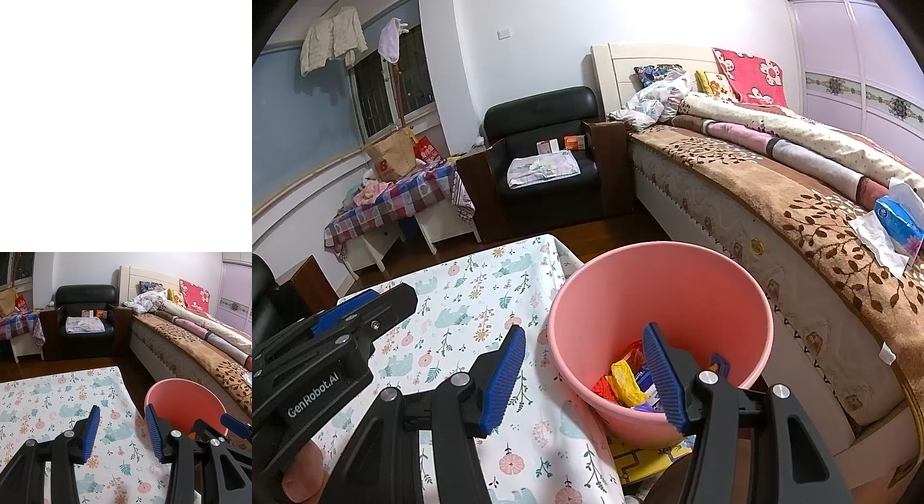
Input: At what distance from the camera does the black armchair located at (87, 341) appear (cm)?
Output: around 124.0 centimeters
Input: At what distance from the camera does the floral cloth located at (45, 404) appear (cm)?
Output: around 28.5 centimeters
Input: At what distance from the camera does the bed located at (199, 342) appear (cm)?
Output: around 74.6 centimeters
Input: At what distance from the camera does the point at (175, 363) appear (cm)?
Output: around 79.7 centimeters
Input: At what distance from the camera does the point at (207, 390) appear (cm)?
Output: around 33.8 centimeters
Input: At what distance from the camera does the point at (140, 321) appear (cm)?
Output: around 115.0 centimeters
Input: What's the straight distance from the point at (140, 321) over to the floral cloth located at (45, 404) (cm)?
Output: around 108.9 centimeters
